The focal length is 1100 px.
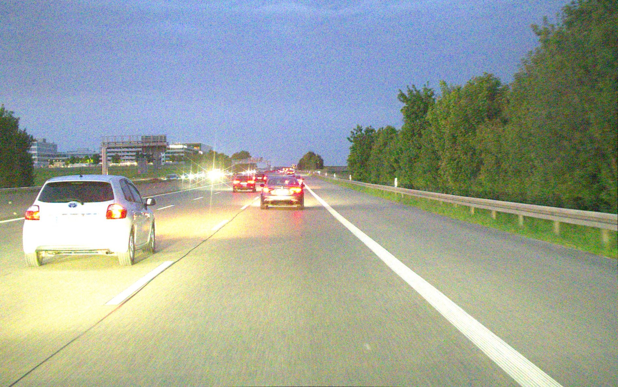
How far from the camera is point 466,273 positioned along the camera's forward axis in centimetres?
1701

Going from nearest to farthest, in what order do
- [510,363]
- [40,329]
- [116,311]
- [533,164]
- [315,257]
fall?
[510,363] → [40,329] → [116,311] → [315,257] → [533,164]

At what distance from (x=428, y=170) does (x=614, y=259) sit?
50733 mm

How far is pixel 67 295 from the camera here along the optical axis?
1394cm

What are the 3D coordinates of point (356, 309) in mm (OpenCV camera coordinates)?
(563, 1356, 12567)

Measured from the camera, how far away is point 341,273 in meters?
17.1

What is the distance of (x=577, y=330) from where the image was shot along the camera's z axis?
1085cm

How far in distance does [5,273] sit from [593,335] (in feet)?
31.8

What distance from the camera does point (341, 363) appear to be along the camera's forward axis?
903 cm

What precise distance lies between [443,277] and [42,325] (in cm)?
714

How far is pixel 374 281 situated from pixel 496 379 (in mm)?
7627

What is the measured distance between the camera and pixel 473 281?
15802 millimetres

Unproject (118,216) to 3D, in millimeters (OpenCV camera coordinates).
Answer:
(-2825, 406, 16553)

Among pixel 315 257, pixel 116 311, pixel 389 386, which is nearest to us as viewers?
pixel 389 386

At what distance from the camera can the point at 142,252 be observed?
18464mm

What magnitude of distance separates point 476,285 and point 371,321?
4.00 metres

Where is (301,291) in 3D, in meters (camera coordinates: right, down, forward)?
(-0.08, 1.33, 14.54)

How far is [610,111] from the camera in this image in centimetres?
3147

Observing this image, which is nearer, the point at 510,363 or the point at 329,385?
the point at 329,385

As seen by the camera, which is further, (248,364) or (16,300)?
(16,300)

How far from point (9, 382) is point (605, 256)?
48.2 ft

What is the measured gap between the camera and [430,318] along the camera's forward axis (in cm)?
1185

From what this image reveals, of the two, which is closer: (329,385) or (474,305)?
(329,385)
